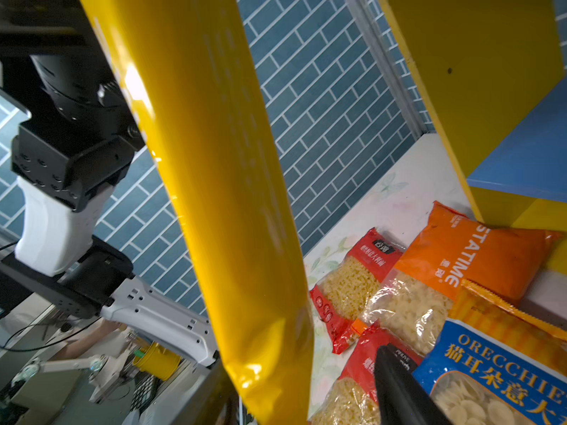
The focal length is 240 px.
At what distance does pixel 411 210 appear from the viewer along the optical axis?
54.5 centimetres

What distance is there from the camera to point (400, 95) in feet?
2.40

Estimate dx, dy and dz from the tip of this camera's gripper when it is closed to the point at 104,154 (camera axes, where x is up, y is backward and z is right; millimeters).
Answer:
(101, -132, -161)

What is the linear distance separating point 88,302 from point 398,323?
1.496 ft

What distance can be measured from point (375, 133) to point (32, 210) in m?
0.78

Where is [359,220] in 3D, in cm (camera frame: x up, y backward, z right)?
(-2.3, -66.3, 21.9)

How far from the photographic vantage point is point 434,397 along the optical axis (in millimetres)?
243

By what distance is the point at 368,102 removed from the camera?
73.6 cm

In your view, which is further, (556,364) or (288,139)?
(288,139)

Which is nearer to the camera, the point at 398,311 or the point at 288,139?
the point at 398,311

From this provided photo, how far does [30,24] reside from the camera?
0.11 metres

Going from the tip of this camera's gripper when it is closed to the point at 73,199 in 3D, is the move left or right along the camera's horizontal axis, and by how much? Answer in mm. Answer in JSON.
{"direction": "left", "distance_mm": 195}

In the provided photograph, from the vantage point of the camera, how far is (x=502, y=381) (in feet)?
0.69

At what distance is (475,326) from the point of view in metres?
0.25

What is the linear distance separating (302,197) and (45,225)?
57.9cm

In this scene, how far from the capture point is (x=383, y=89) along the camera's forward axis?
738 mm

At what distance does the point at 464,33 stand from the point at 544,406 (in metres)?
0.36

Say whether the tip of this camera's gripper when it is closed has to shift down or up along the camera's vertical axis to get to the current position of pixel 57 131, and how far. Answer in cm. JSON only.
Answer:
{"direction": "up", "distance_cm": 11.0}

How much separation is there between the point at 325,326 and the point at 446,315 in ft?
0.72

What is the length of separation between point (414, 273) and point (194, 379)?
14.97 inches

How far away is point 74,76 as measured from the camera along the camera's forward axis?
15.3 cm

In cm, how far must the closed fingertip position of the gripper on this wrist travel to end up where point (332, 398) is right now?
32.8

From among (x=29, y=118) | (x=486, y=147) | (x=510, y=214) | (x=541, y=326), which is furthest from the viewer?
(x=510, y=214)

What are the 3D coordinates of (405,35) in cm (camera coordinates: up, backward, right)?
(17.4, -24.9, 12.9)

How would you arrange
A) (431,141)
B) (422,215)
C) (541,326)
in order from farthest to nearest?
(431,141) → (422,215) → (541,326)

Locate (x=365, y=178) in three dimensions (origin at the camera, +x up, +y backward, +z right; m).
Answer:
(0.106, -0.794, 0.282)

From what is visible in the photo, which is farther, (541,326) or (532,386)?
(541,326)
